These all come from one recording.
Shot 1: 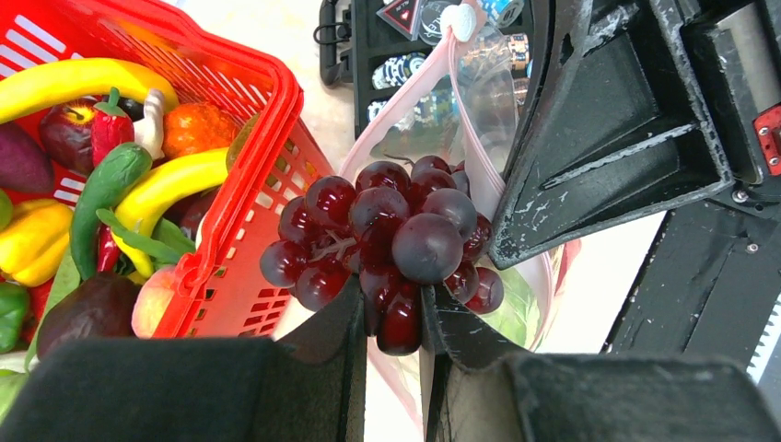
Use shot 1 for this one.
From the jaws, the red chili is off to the left as seen in the photo.
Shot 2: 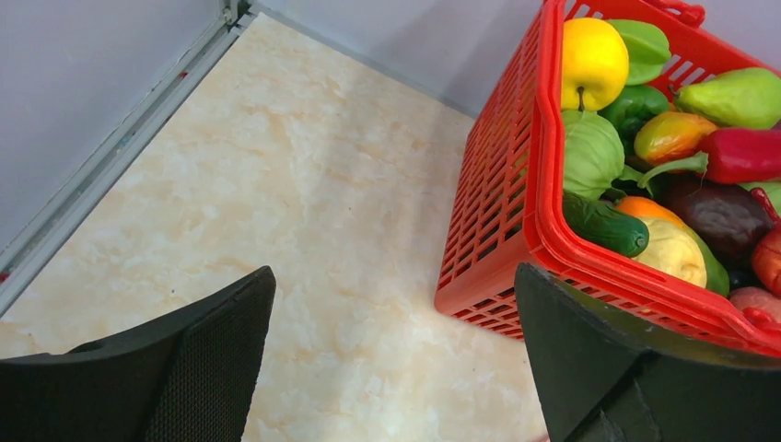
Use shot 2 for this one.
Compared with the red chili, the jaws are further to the left in the image.
